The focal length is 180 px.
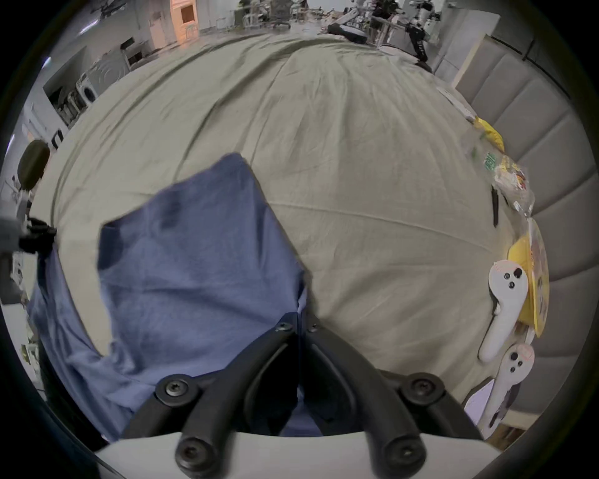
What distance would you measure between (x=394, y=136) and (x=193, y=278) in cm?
24.3

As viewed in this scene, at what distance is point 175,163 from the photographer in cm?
13.2

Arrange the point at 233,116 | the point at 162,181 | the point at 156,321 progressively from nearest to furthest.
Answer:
the point at 156,321
the point at 162,181
the point at 233,116

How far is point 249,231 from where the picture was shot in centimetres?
12.2

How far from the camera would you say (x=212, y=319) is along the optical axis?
0.352 feet

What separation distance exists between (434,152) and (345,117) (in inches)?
4.87

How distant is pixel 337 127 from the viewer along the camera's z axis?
6.16 inches

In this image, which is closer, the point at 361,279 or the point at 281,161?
the point at 361,279

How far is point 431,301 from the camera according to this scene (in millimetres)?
115

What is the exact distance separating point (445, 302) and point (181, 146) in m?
0.294

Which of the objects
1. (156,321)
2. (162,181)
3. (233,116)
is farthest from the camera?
(233,116)

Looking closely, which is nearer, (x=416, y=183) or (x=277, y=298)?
(x=277, y=298)

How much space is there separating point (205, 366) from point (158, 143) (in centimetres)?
22.7

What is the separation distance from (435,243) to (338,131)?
0.143 m

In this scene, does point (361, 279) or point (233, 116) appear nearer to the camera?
point (361, 279)

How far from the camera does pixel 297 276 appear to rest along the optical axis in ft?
0.364

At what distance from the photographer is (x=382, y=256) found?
12.3 cm

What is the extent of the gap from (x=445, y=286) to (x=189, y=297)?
21.3 cm

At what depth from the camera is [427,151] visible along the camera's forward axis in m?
0.163

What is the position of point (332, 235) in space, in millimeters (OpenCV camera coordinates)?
(23, -3, 124)

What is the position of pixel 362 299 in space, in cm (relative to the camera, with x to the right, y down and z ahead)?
(4.3, 4.1, 11.3)

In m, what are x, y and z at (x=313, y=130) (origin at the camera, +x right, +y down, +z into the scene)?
(0.014, -0.107, 0.152)

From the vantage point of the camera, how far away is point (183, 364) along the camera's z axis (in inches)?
3.73
